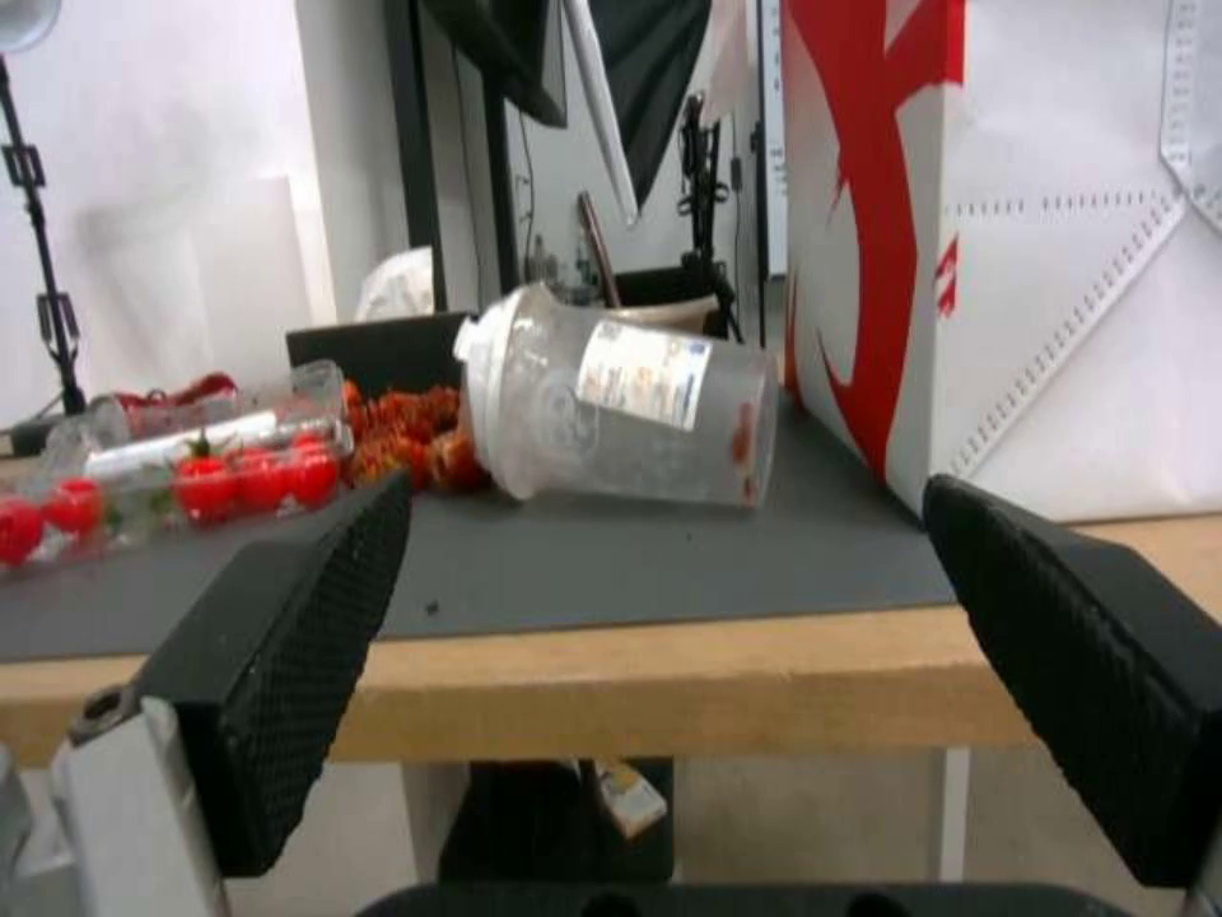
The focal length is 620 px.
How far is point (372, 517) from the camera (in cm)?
10.6
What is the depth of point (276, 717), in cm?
7.7
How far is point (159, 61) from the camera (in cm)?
83.8
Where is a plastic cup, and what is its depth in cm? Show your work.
Pixel: (587, 403)
Endpoints: (465, 391), (776, 399)
Size in pixels = √((776 − 465)² + (399 − 391)²) = 311 px
Actual size ≈ 16.1 cm
Depth = focal length × actual size / size in pixels = 620 × 16.1 / 311 = 32.1 cm
